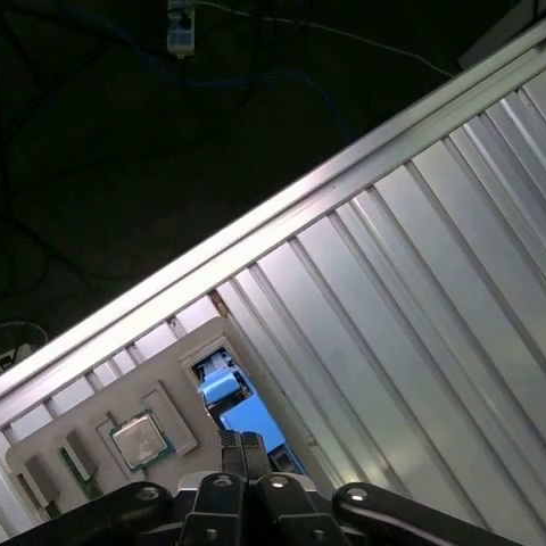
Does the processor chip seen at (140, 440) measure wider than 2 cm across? yes
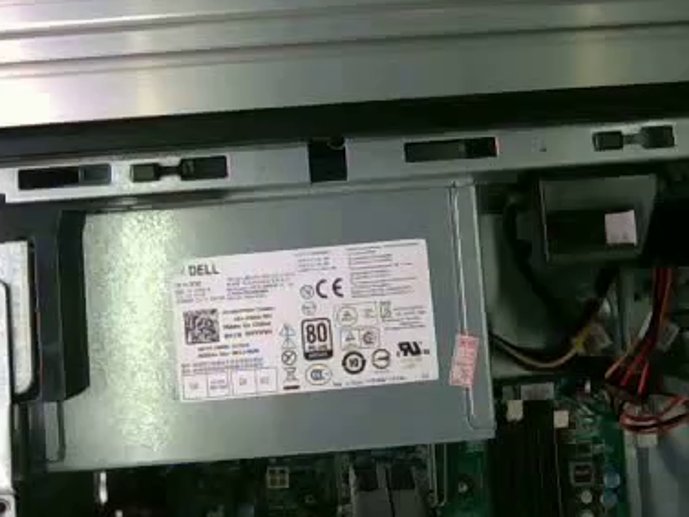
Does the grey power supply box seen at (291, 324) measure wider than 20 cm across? no
